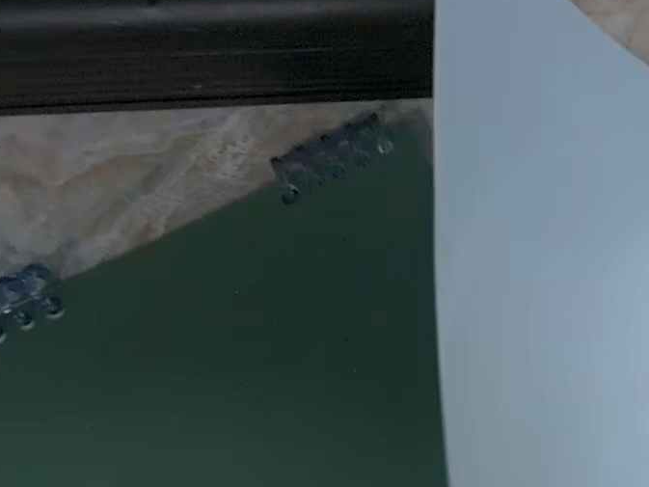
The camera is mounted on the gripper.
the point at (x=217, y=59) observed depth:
0.219 m.
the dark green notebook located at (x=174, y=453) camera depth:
0.233 m.
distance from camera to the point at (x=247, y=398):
0.233 m.
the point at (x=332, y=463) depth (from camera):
0.224 m.
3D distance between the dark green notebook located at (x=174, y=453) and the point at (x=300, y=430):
0.041 m.
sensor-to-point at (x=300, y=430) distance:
0.228 m.
